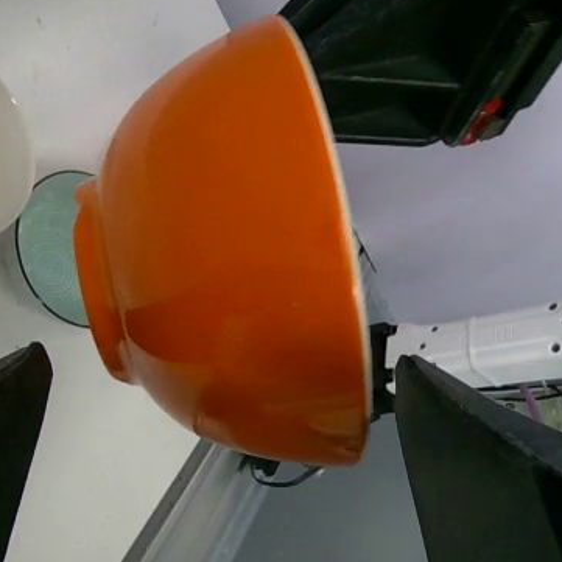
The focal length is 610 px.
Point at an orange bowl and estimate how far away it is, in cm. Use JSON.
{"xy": [217, 249], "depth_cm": 11.5}
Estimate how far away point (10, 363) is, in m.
0.130
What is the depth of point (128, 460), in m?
0.496
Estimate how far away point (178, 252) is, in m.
0.119
